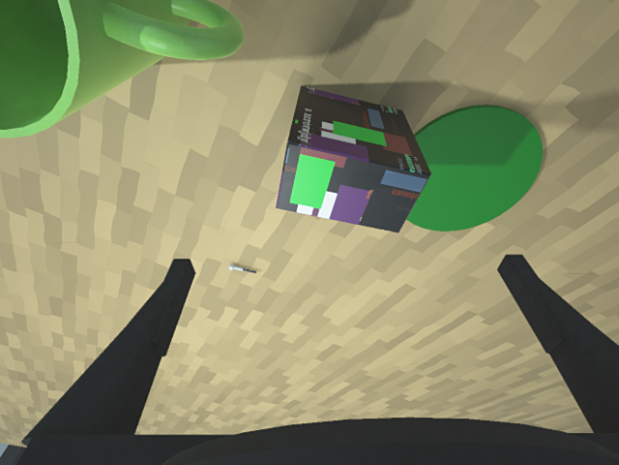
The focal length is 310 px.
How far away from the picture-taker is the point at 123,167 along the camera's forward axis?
22.9 centimetres

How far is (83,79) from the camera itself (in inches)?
3.85

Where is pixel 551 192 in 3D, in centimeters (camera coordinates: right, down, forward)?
(17.5, -2.9, 22.3)

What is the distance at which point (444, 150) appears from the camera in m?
0.202

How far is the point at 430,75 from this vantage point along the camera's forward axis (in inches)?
6.95

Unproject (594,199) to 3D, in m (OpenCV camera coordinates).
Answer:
(0.207, -0.024, 0.225)

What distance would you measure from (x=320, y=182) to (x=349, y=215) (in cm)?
2.3

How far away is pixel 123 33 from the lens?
0.097 m

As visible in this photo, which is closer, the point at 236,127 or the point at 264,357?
the point at 236,127

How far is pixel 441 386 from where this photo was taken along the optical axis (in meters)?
0.445

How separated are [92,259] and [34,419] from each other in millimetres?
646

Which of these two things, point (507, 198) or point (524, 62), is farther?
point (507, 198)

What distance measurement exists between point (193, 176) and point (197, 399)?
18.05 inches

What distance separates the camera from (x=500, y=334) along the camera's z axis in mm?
349

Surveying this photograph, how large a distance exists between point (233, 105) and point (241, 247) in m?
0.126

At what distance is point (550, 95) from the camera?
18.0 cm

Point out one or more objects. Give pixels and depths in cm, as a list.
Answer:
- coaster (475, 167): 20.9 cm
- bolt (240, 268): 29.2 cm
- box (351, 162): 13.2 cm

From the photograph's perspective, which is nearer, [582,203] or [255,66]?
[255,66]
